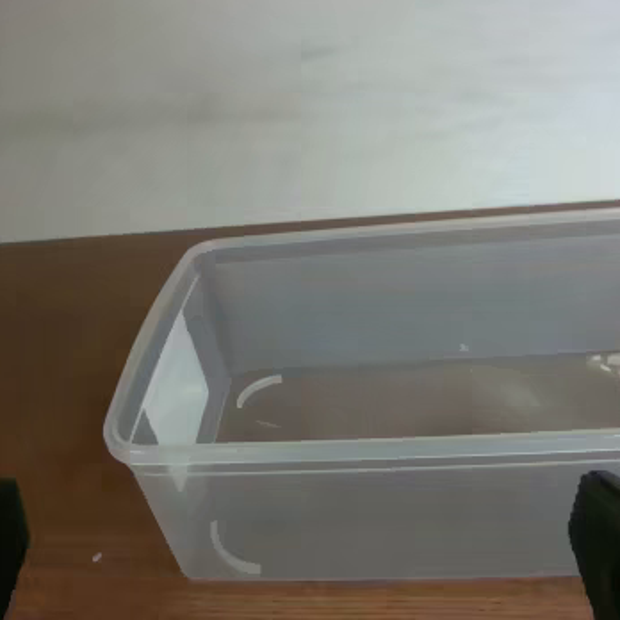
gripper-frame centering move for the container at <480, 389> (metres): right 0.11; down 0.14
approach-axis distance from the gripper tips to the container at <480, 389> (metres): 0.24
